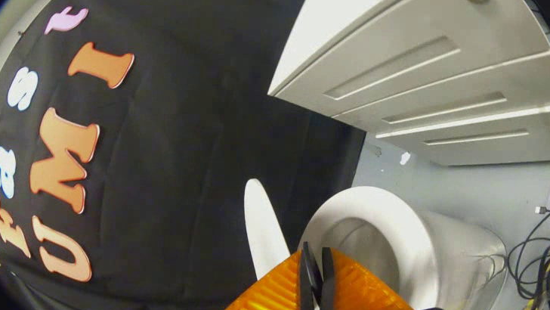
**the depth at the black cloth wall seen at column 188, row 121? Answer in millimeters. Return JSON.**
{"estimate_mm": 898}

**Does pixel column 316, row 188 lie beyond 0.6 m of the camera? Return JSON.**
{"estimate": true}

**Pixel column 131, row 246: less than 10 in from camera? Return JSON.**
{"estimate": false}

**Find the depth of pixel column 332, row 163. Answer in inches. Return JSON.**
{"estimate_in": 45.4}

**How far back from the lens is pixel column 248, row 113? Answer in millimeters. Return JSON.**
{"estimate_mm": 981}

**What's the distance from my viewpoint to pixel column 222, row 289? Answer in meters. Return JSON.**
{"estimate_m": 1.020}

